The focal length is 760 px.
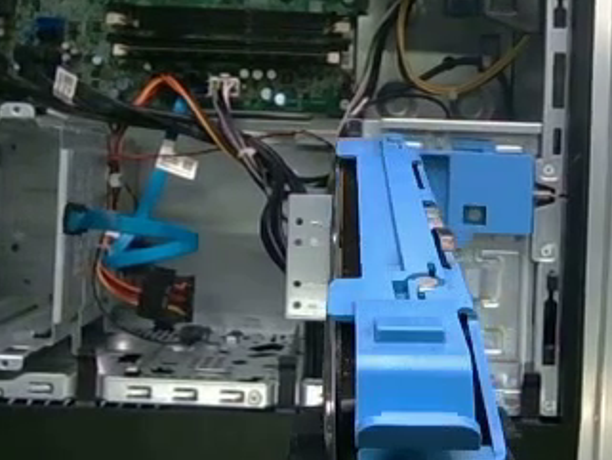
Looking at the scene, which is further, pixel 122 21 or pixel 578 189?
pixel 122 21

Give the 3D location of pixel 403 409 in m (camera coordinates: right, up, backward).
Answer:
(0.014, -0.026, -0.113)

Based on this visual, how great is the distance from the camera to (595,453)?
0.538m

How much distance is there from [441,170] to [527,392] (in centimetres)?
11.2

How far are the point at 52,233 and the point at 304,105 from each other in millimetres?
194

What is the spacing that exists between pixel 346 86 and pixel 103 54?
0.163 meters

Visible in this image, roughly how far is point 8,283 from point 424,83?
0.312m

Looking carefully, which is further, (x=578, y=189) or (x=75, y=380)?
(x=75, y=380)

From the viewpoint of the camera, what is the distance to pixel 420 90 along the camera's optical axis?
48.4cm

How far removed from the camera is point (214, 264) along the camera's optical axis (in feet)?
1.734

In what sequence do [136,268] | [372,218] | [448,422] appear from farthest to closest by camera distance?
[136,268]
[372,218]
[448,422]

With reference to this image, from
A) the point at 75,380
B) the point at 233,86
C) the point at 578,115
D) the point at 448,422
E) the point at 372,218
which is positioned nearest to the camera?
the point at 448,422

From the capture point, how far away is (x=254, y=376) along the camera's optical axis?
406mm

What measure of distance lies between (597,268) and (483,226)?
21.3 cm

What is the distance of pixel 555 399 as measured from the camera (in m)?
0.363

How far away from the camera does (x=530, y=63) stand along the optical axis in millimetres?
382

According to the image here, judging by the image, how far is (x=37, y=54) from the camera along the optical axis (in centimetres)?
47.5

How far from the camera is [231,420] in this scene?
1.200 feet

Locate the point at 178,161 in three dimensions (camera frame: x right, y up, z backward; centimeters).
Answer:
(-7.8, 4.3, -46.7)

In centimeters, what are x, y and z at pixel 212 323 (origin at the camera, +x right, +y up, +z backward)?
(-6.2, -6.2, -52.5)

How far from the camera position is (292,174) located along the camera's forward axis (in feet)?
1.463

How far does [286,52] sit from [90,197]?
6.15 inches
